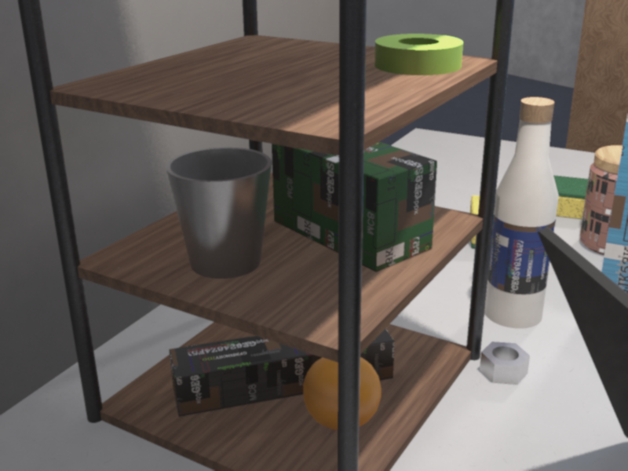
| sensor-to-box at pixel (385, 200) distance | 557 mm |
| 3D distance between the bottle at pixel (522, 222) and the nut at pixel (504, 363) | 139 mm |
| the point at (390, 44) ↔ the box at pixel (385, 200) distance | 122 mm |
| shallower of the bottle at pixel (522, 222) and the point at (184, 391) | The point at (184, 391) |
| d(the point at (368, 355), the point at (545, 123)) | 272 mm |
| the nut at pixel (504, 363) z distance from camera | 689 mm |
